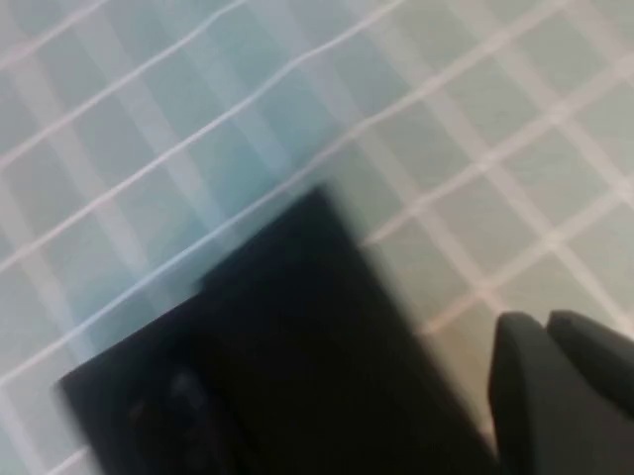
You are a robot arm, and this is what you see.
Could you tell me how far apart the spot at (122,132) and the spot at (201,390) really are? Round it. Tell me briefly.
Around 15 cm.
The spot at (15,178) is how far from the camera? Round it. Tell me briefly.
Estimated at 32 cm.
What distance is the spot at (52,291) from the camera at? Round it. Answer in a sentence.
It's 30 cm away.
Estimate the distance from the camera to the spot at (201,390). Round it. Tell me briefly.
Roughly 25 cm from the viewpoint.
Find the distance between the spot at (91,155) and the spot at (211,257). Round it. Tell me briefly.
9 cm or so.
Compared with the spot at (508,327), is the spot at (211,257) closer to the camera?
no
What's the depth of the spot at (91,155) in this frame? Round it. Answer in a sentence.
The spot at (91,155) sits about 32 cm away.
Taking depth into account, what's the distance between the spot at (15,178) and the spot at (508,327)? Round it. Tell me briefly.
About 29 cm.
